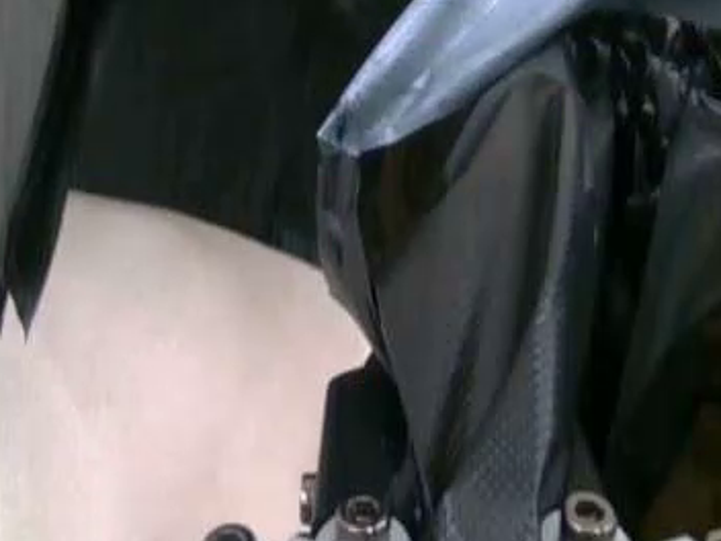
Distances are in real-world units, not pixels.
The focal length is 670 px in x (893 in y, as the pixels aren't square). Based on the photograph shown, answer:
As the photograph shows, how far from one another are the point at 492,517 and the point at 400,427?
23 mm

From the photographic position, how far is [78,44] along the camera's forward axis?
21.0 cm

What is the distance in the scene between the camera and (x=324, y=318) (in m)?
0.405

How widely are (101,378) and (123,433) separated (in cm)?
3.1

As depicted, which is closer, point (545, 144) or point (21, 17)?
point (545, 144)

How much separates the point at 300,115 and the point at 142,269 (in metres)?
0.100

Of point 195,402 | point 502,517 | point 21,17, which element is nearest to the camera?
point 502,517

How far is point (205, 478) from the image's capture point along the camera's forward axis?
403 mm

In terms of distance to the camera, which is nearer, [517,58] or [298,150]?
[517,58]

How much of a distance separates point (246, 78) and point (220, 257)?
0.079 metres

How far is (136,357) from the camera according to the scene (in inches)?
13.99

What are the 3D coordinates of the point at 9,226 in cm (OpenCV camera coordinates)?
(-11.8, -1.1, 22.8)

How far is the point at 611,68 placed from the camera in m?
0.129

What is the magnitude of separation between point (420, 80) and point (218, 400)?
0.292 meters

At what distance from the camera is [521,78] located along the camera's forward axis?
12.2 centimetres

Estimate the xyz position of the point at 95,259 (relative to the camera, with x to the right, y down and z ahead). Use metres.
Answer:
(-0.128, -0.003, 0.328)

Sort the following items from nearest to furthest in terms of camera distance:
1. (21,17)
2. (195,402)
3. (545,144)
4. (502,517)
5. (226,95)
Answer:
(502,517) < (545,144) < (21,17) < (226,95) < (195,402)

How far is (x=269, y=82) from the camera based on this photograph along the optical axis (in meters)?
0.315

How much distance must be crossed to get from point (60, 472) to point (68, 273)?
9.0cm

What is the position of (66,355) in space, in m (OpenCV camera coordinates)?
(-0.148, 0.033, 0.338)

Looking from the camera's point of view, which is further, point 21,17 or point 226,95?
point 226,95

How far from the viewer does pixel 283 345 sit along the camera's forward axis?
0.396 metres

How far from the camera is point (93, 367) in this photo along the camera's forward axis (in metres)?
0.346
